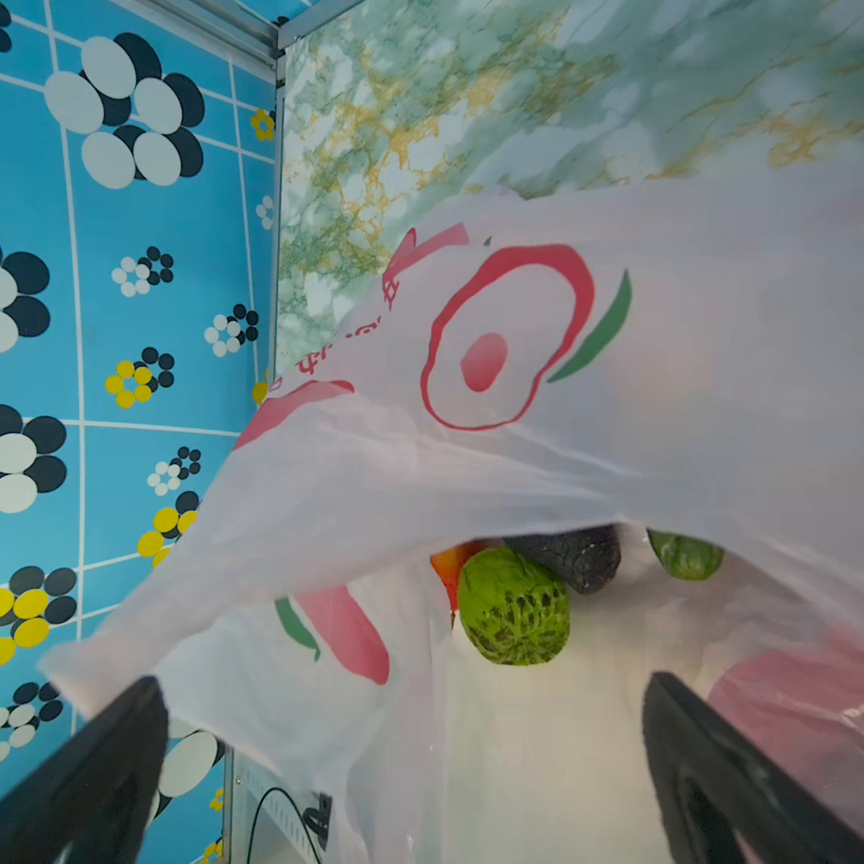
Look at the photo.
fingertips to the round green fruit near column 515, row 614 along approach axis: 14.1 cm.
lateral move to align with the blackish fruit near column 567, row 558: Right: 9.8 cm.
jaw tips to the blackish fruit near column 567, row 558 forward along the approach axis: 15.3 cm.
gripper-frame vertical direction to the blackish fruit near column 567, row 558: Down.
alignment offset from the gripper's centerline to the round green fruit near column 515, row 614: Right: 7.0 cm, down: 12.5 cm.
